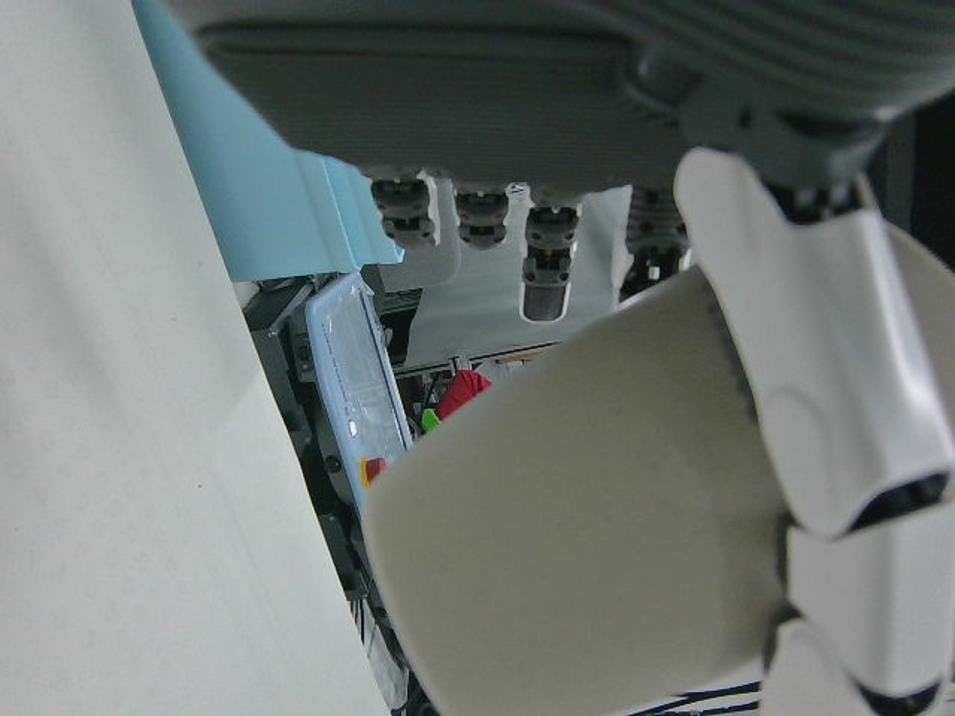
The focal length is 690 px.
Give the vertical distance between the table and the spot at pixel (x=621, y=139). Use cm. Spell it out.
Twenty-three centimetres.

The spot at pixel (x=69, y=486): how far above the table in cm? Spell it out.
Zero centimetres.

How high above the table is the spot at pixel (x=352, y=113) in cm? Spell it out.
Twenty centimetres.

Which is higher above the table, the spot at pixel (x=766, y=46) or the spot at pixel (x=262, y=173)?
The spot at pixel (x=766, y=46).

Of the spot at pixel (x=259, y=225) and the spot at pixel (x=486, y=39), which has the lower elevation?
The spot at pixel (x=259, y=225).

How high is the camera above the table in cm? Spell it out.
Twenty-two centimetres.

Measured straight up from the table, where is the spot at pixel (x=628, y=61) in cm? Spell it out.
Twenty-three centimetres.

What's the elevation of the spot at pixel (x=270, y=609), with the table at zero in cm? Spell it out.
Zero centimetres.

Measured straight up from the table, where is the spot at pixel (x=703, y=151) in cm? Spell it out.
Twenty-four centimetres.

